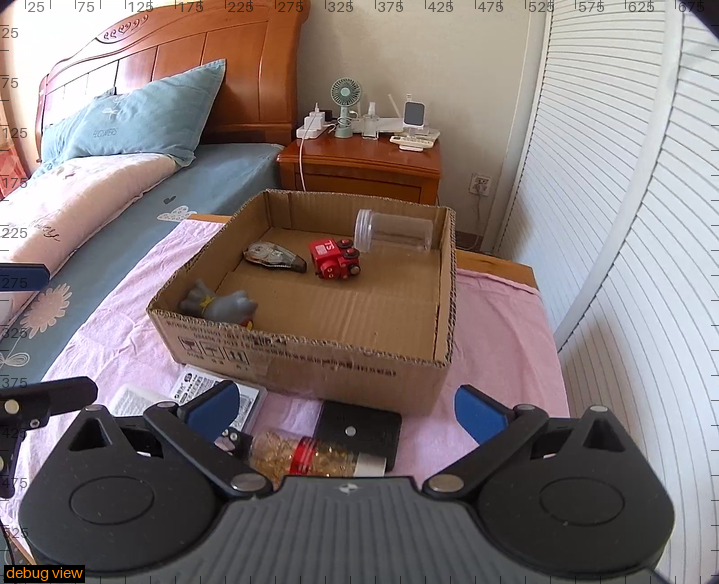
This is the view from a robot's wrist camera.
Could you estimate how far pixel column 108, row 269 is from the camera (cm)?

55

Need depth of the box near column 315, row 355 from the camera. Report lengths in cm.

23

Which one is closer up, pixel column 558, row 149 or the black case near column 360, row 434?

black case near column 360, row 434

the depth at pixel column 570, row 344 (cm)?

57

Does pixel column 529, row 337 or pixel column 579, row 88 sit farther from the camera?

pixel column 579, row 88

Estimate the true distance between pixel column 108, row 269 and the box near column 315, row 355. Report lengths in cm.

57

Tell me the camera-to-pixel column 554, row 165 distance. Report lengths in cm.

77

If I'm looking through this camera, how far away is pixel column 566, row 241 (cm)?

70

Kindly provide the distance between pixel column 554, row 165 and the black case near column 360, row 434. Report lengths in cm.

94

